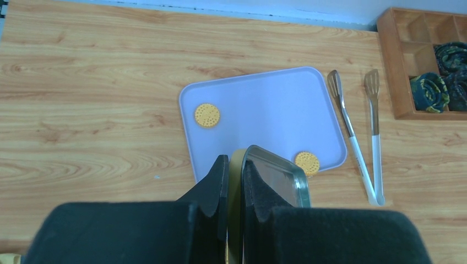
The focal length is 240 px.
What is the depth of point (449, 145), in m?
0.542
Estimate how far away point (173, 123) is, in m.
0.448
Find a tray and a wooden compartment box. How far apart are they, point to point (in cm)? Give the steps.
Tray: at (273, 104), depth ≈ 48.8 cm
Wooden compartment box: at (414, 30), depth ≈ 58.4 cm
Gap in the image plane ≈ 41.6 cm
Depth gap = 58.4 - 48.8 = 9.6 cm
Total distance = sqrt(gap in the image plane^2 + depth gap^2) = sqrt(41.6^2 + 9.6^2) = 42.7 cm
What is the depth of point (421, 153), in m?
0.525
